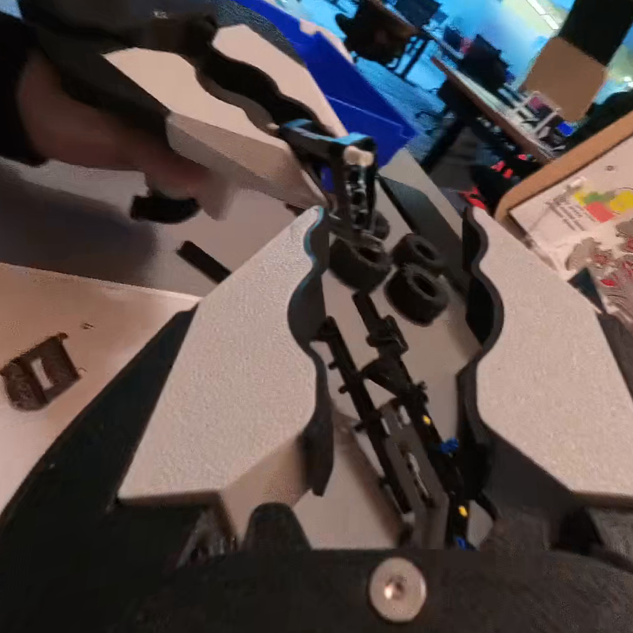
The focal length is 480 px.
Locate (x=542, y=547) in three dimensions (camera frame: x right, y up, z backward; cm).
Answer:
(2.7, -2.6, -5.7)

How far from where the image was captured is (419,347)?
400 mm

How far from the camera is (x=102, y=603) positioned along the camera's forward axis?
0.201ft

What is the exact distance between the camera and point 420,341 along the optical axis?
0.408 m

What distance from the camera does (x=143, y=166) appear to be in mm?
232

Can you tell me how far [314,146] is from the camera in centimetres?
16.2

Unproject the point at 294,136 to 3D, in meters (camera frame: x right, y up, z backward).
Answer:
(-0.006, 0.066, -0.168)

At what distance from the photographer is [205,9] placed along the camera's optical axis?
0.210 meters

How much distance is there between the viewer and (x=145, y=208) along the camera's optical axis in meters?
0.285

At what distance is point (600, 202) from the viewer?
1.297 feet

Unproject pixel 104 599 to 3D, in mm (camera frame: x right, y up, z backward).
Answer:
(-21, -29, -61)

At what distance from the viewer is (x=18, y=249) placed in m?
0.266
